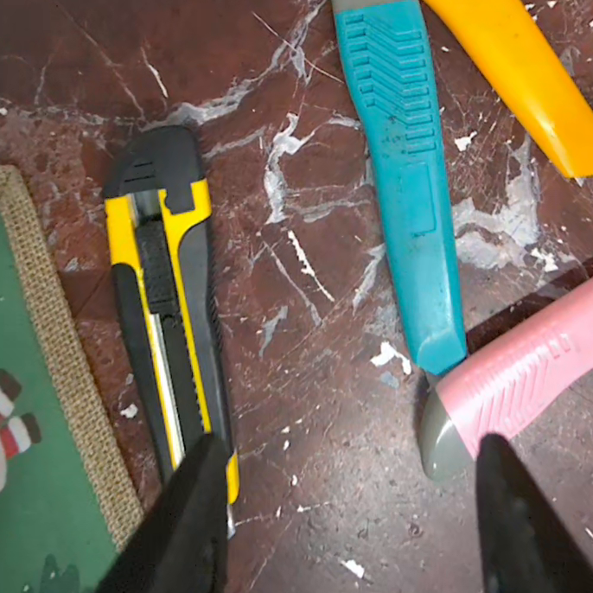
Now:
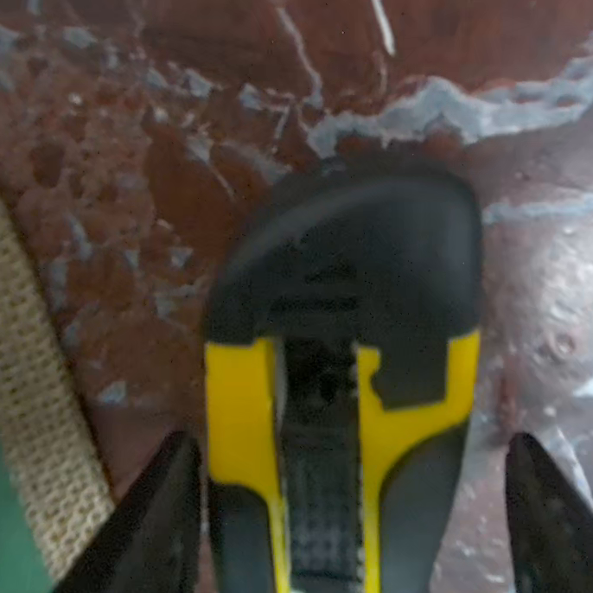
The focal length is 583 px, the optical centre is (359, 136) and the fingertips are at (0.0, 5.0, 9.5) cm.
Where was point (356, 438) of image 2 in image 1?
[164, 232]
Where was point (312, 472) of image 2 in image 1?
[151, 256]
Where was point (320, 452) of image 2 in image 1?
[153, 245]
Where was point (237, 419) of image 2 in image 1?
[119, 233]
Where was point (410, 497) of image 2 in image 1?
[189, 255]
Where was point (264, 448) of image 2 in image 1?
[130, 244]
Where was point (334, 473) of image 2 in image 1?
[159, 253]
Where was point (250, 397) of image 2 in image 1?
[123, 221]
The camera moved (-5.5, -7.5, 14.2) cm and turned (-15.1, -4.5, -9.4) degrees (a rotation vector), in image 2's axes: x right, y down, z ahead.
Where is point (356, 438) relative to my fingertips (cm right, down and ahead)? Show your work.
In image 1: (164, 232)
Lens distortion: small
Corrected for the turn = (164, 232) rotated by (15.1, 4.5, 9.4) degrees = (214, 49)
Parallax in y = 49 - 438 = -389 px
Pixels from centre = 49 - 136 = -87 px
Depth = (focal length * move down - pixels from centre * move ahead) / parallax = (583 * (-7.5) - (-87) * 14.2) / (-389) = (-4372.5 - (-1235.4)) / (-389) = -3137.1 / (-389) = 8.1 cm
Right of the camera: about 0.0 cm
Down from the camera: about 3.9 cm
From the fingertips = (right, down, depth) - fingertips = (0.0, 3.9, 8.1) - (0.0, 5.0, 9.5) = (0.0, -1.1, -1.4) cm
Is that point where the fingertips would close? maybe
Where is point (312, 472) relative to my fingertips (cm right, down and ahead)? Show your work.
In image 1: (151, 256)
Lens distortion: small
Corrected for the turn = (151, 256) rotated by (15.1, 4.5, 9.4) degrees = (200, 70)
Parallax in y = 70 - 472 = -402 px
Pixels from centre = 70 - 136 = -66 px
Depth = (focal length * move down - pixels from centre * move ahead) / parallax = (583 * (-7.5) - (-66) * 14.2) / (-402) = (-4372.5 - (-937.2)) / (-402) = -3435.3 / (-402) = 8.5 cm
Right of the camera: about -0.7 cm
Down from the camera: about 4.6 cm
From the fingertips = (right, down, depth) - fingertips = (-0.7, 4.6, 8.5) - (0.0, 5.0, 9.5) = (-0.7, -0.4, -1.0) cm
Is that point where the fingertips would close? yes
